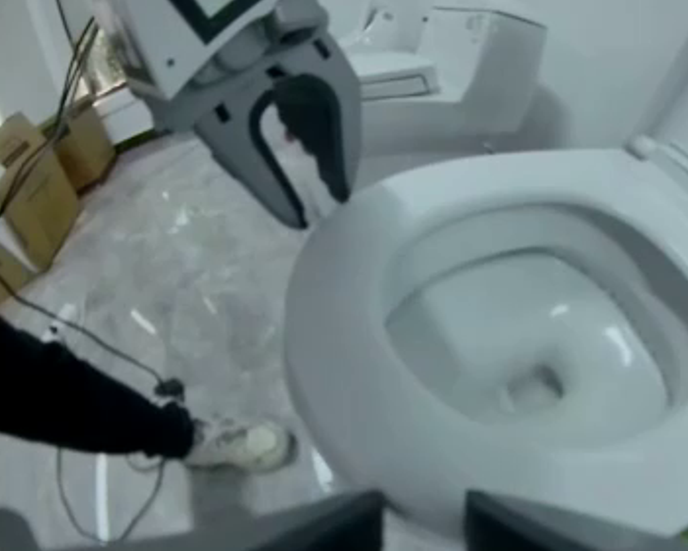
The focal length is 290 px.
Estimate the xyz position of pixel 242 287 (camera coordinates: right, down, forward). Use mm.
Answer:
(-292, 27, 865)

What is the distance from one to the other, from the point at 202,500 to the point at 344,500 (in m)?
0.60

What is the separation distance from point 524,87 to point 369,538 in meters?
0.93

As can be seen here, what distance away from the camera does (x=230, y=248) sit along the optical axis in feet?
3.31

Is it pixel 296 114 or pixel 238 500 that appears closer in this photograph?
pixel 296 114

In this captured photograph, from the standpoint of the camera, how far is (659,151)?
261 mm

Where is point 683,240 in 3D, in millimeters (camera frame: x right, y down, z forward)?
(349, -66, 191)

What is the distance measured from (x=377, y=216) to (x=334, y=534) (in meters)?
0.20

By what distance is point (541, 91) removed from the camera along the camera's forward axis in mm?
767

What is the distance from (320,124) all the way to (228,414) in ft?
1.97

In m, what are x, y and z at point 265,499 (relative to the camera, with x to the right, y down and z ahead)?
(-0.169, 0.396, 0.454)

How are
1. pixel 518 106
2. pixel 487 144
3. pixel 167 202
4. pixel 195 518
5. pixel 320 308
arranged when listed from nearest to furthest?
1. pixel 320 308
2. pixel 195 518
3. pixel 518 106
4. pixel 487 144
5. pixel 167 202

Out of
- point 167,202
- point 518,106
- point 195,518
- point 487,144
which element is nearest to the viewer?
point 195,518

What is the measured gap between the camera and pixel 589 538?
0.116 feet

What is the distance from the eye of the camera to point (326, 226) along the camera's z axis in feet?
0.72

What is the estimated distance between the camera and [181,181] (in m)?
1.49

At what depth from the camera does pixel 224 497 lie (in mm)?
471

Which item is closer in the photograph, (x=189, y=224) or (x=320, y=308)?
(x=320, y=308)

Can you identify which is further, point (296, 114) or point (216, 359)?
point (216, 359)

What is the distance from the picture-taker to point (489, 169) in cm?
26.4

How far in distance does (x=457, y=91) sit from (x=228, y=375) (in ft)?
2.87

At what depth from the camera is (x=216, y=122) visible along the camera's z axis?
159 mm

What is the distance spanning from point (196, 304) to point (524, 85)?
3.440ft
